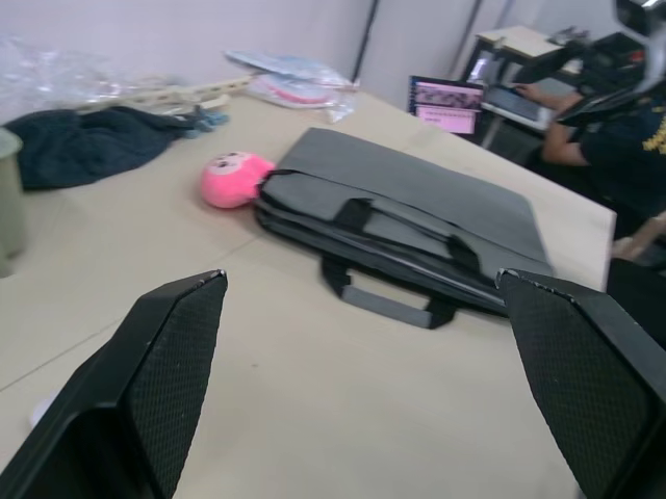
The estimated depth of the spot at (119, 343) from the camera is 65 millimetres.
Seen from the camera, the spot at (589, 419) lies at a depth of 69 millimetres.
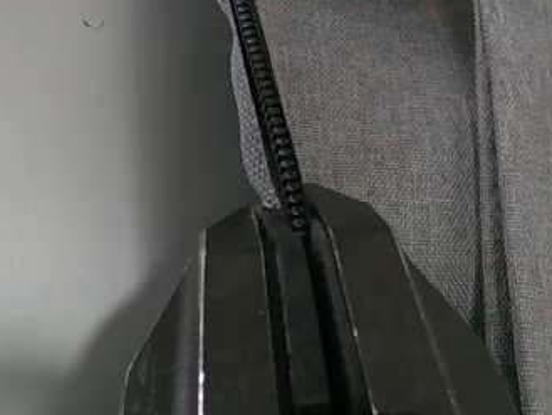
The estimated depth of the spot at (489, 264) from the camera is 103 millimetres.
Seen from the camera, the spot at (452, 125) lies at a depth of 114 millimetres.
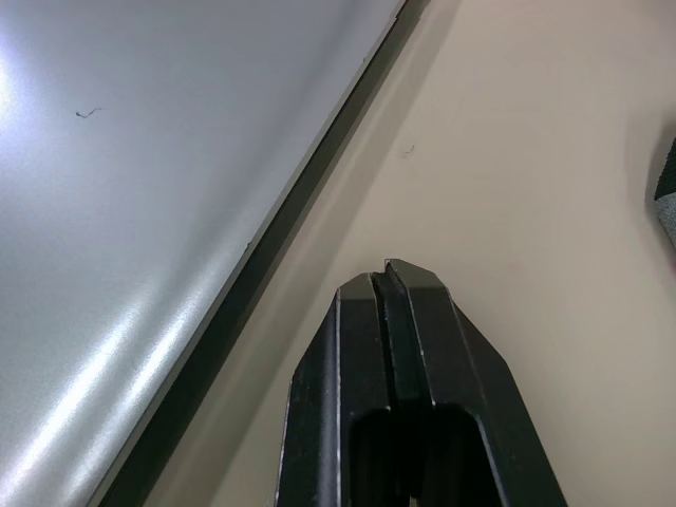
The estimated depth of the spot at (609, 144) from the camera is 128 millimetres.
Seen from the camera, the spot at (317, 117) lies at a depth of 114 millimetres.
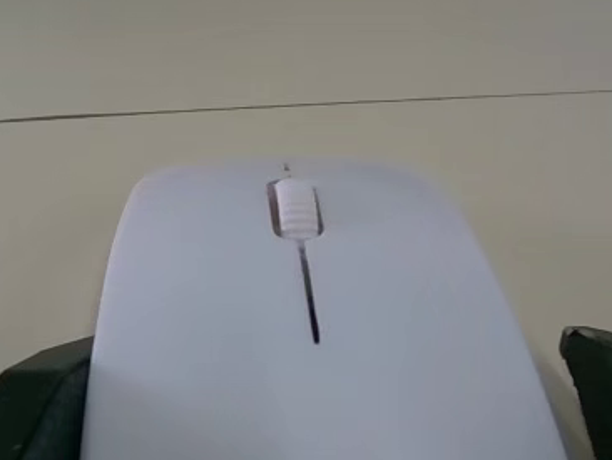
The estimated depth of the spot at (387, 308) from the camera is 88 millimetres.
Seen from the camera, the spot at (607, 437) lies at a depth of 85 millimetres.
